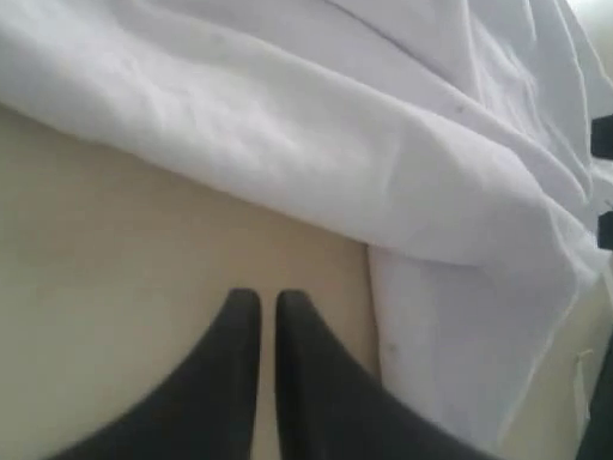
(1) Depth of the spot at pixel [439, 47] from the viewer?
a. 64.8 cm b. 101.1 cm c. 41.5 cm d. 26.6 cm
Solution: d. 26.6 cm
(2) Depth of the spot at pixel [206, 139] from the viewer?
a. 16.3 cm b. 7.5 cm
Solution: a. 16.3 cm
(3) Depth of the spot at pixel [516, 453] from the viewer?
a. 33.9 cm b. 64.1 cm c. 17.9 cm
Solution: a. 33.9 cm
(4) Depth of the spot at pixel [375, 373] from the viewer?
a. 5.2 cm b. 24.0 cm c. 11.2 cm d. 51.6 cm
Solution: b. 24.0 cm
(5) Depth of the spot at pixel [216, 439] from the viewer?
a. 6.4 cm b. 13.9 cm c. 9.4 cm d. 4.4 cm
Solution: a. 6.4 cm
(6) Depth of the spot at pixel [293, 452] from the viewer?
a. 8.8 cm b. 2.1 cm c. 5.5 cm d. 3.4 cm
Solution: a. 8.8 cm
